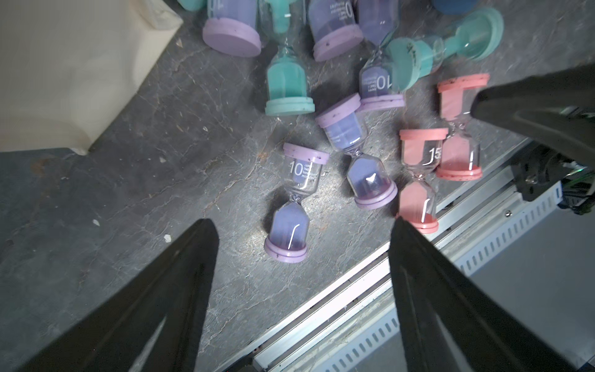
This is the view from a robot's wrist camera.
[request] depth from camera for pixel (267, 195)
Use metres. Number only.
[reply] 0.214
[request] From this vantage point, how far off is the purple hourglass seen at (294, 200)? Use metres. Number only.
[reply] 0.211
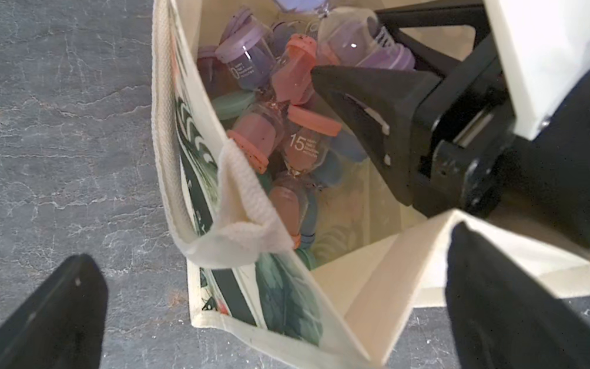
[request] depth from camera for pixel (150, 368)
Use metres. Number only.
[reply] 0.327
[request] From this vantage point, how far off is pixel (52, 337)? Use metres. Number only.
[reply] 0.069
